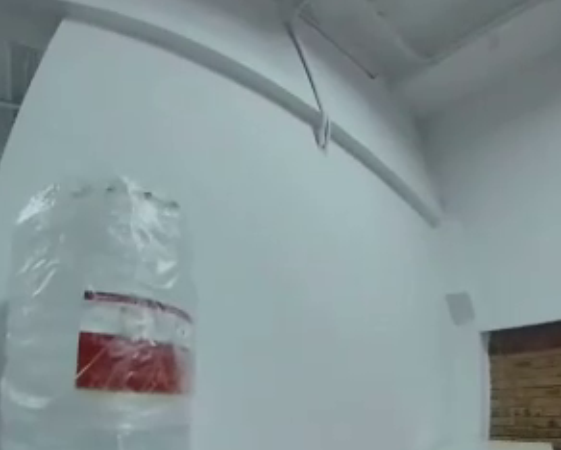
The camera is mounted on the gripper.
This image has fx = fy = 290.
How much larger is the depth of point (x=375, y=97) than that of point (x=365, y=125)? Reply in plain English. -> Point (x=375, y=97) sits 0.368 m further back.
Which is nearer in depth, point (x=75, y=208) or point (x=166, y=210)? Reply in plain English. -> It's point (x=75, y=208).
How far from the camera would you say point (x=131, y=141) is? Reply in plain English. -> Somewhere near 0.658 m.
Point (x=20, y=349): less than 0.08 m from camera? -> No
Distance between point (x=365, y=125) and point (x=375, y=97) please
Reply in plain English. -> I get 0.505 m.
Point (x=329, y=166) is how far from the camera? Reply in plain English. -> It's about 1.248 m away.
